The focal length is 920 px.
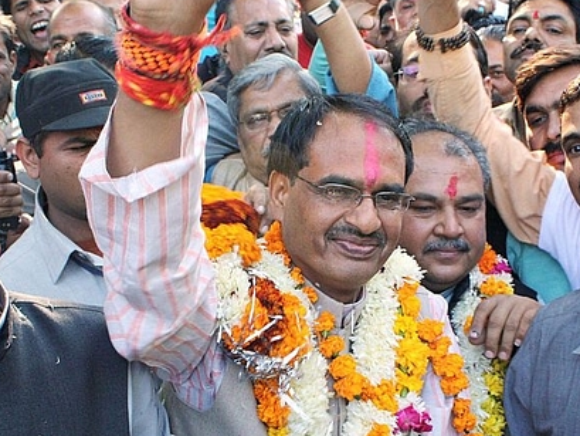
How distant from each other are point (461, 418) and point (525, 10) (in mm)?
3253

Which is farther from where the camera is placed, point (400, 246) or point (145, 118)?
point (400, 246)

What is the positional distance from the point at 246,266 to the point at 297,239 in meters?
0.17

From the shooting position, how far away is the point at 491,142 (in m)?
3.61

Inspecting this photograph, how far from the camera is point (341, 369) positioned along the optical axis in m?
2.63

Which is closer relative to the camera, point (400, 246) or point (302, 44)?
point (400, 246)

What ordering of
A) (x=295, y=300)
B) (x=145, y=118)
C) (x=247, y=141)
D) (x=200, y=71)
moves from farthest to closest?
(x=200, y=71), (x=247, y=141), (x=295, y=300), (x=145, y=118)

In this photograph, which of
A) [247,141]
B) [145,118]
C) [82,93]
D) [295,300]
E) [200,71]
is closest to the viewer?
[145,118]

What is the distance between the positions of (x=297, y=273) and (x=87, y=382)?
80 centimetres

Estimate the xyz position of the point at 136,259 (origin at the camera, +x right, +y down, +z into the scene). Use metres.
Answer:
(-0.31, 0.08, 1.86)

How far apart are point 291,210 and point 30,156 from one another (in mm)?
1066

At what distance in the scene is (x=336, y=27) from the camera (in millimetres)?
3943

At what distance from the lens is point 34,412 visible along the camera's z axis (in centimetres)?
196

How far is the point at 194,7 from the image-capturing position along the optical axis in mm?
1729

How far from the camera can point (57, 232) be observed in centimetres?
288

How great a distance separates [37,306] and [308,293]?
31.9 inches

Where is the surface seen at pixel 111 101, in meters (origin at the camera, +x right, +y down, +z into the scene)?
(-0.59, -0.39, 3.05)

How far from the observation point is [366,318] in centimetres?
277

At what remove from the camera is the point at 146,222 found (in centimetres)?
184

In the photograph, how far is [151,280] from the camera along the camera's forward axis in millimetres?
1881

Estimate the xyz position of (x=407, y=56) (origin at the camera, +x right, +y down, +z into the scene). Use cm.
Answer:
(58, -79, 456)

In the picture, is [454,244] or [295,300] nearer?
[295,300]

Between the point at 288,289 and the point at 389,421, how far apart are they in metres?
0.46
